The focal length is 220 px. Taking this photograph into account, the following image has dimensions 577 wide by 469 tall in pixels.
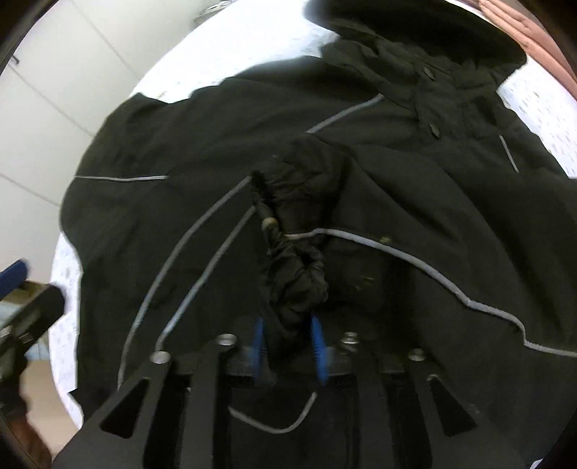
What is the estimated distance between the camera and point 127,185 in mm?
186

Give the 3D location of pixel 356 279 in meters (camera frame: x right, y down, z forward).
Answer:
(0.029, 0.016, 0.091)

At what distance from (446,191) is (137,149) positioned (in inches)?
11.07

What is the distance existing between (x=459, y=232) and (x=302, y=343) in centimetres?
8.8

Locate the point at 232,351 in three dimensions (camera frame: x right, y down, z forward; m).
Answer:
(-0.020, 0.039, 0.070)

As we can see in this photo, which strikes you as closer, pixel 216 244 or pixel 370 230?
pixel 370 230

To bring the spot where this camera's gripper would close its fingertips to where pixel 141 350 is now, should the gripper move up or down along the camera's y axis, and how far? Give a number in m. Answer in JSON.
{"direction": "down", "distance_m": 0.035}

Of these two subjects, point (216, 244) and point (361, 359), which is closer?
point (361, 359)

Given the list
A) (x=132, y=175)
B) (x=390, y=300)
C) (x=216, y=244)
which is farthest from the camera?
(x=132, y=175)

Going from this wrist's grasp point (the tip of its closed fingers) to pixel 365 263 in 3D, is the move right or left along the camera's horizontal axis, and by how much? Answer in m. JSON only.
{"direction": "right", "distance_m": 0.033}

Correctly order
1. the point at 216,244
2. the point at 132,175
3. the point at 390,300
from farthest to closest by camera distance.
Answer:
the point at 132,175, the point at 216,244, the point at 390,300

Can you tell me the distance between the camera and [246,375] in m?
0.06

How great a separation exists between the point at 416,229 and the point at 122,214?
0.767 feet

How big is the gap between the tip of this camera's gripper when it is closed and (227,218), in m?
0.07

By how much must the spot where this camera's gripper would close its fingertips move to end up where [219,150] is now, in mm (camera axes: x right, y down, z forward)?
(-57, -111, 35)

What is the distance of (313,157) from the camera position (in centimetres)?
9.8

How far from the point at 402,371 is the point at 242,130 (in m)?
0.19

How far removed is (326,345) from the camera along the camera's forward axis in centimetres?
7.4

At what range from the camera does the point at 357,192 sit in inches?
3.85

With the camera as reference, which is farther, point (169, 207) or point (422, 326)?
point (169, 207)

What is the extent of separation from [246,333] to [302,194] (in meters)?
0.06

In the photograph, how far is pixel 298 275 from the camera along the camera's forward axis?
8.5 centimetres

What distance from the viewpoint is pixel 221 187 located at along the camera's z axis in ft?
0.52

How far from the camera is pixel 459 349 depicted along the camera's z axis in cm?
6.5

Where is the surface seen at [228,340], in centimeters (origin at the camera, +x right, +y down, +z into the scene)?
(-2.2, 3.5, 7.3)

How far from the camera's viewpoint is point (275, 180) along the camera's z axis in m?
0.10

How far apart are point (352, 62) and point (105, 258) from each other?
0.29 metres
